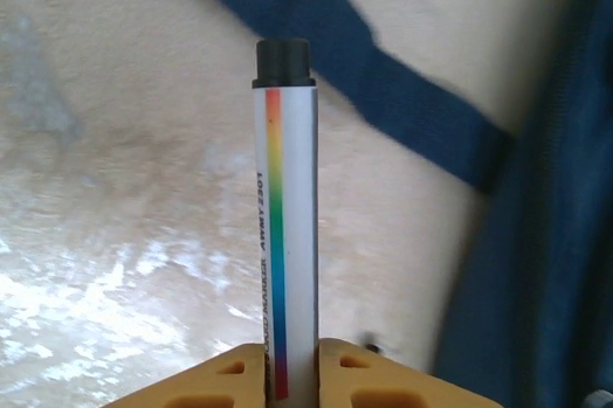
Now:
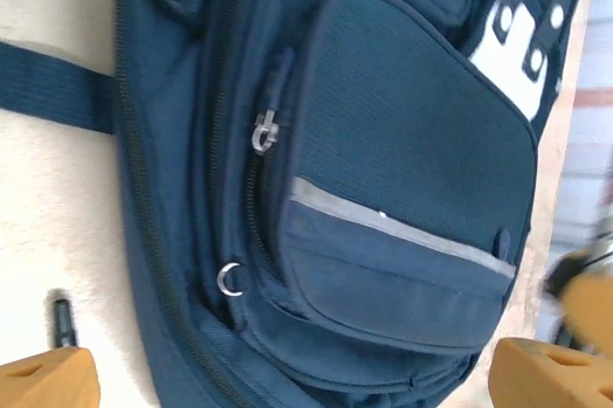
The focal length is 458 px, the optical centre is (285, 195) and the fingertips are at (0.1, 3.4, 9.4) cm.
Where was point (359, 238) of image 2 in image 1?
out of view
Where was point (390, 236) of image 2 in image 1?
out of view
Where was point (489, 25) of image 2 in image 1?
out of view
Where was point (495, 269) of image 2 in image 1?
out of view
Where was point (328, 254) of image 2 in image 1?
out of view
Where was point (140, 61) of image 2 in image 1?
[570, 124]
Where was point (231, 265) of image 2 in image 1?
[607, 397]
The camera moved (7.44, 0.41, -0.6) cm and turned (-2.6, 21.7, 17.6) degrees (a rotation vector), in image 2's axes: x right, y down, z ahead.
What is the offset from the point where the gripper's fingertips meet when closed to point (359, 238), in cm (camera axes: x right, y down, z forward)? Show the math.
Match in image 1: out of view, so can't triangulate
Depth by eye ~ 19.9 cm
Right of the camera = (x - centre x) * depth / focal length = (359 - 285) * 19.9 / 458 = 3.2 cm
Down from the camera = (y - centre y) * depth / focal length = (238 - 195) * 19.9 / 458 = 1.9 cm
From the fingertips = (right, down, depth) - fingertips = (3.2, 1.9, 19.9) - (0.1, 3.4, 9.4) = (3.1, -1.5, 10.5) cm
Is that point where the fingertips would close? no
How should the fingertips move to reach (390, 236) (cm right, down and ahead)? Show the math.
Match in image 1: out of view, so can't triangulate
Depth by eye ~ 21.4 cm
Right of the camera = (x - centre x) * depth / focal length = (390 - 285) * 21.4 / 458 = 4.9 cm
Down from the camera = (y - centre y) * depth / focal length = (236 - 195) * 21.4 / 458 = 1.9 cm
From the fingertips = (right, down, depth) - fingertips = (4.9, 1.9, 21.4) - (0.1, 3.4, 9.4) = (4.8, -1.5, 12.0) cm
Is that point where the fingertips would close? no
